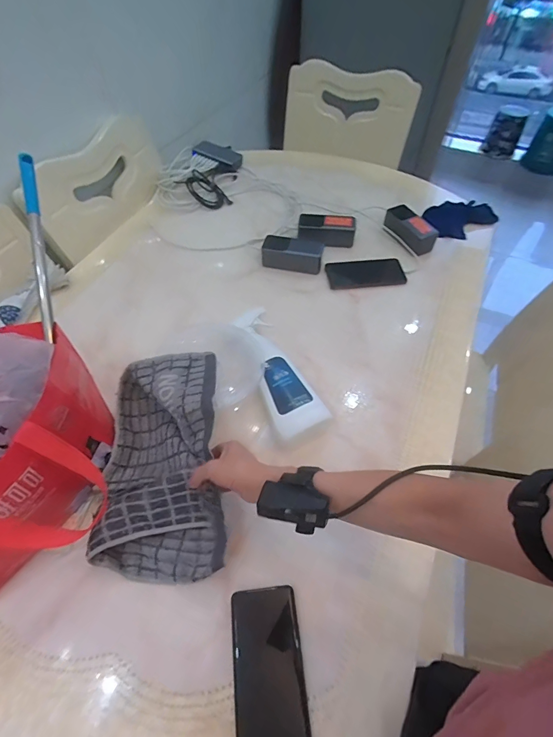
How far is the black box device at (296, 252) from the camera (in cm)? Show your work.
Opposite edges: (261, 249), (322, 258)
Real size parallel to the image plane ≈ 13.6 cm
Size in the image = sqrt((322 - 261)^2 + (258 - 249)^2) = 62 px
Focal length ≈ 370 px
Depth = focal length * real size / size in the image = 370 * 13.6 / 62 = 81.2 cm
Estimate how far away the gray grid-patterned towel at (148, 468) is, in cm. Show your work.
Opposite edges: (160, 355), (160, 584)
Real size parallel to the image plane ≈ 31.5 cm
Size in the image = 584 - 355 = 229 px
Depth = focal length * real size / size in the image = 370 * 31.5 / 229 = 50.9 cm
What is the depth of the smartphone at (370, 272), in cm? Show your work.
Opposite edges: (326, 277), (403, 271)
Real size parallel to the image plane ≈ 16.8 cm
Size in the image = sqrt((403 - 326)^2 + (277 - 271)^2) = 77 px
Depth = focal length * real size / size in the image = 370 * 16.8 / 77 = 80.7 cm
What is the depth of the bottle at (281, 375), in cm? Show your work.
Opposite edges: (243, 313), (308, 430)
Real size parallel to the image plane ≈ 22.7 cm
Size in the image = sqrt((308 - 243)^2 + (430 - 313)^2) = 134 px
Depth = focal length * real size / size in the image = 370 * 22.7 / 134 = 62.7 cm
